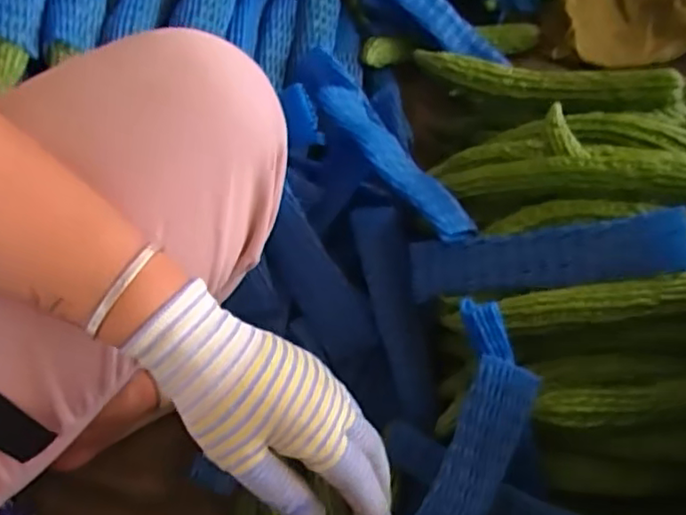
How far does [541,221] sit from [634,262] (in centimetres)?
8.8

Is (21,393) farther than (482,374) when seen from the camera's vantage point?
No

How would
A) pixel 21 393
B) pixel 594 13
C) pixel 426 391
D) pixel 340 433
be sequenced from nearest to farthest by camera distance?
pixel 340 433
pixel 21 393
pixel 426 391
pixel 594 13

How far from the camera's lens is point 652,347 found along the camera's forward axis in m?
0.564

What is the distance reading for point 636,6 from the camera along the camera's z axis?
39.96 inches

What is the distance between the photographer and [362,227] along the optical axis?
0.677m

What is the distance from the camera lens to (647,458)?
1.831 ft

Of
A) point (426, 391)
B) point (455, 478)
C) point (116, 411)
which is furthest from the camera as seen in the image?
point (426, 391)

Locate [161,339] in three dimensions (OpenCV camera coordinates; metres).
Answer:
(-0.091, 0.041, 0.317)

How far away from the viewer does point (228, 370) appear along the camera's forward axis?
0.322m

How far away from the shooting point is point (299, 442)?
0.319m

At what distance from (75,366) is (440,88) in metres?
0.611

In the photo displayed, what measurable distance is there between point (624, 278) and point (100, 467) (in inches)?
20.88

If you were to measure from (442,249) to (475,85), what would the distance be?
0.794ft

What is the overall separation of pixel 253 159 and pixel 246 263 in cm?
7.0

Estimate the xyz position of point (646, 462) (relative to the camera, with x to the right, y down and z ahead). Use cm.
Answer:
(27.1, 18.3, 56.5)

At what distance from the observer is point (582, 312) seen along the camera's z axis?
546mm

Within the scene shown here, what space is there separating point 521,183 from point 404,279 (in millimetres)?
156

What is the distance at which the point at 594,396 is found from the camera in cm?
54.8

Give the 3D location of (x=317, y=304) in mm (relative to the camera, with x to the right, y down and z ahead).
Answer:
(-27, 51, 677)

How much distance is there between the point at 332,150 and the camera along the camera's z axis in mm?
727

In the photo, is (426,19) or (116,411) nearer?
(116,411)

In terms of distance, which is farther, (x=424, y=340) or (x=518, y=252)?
(x=424, y=340)
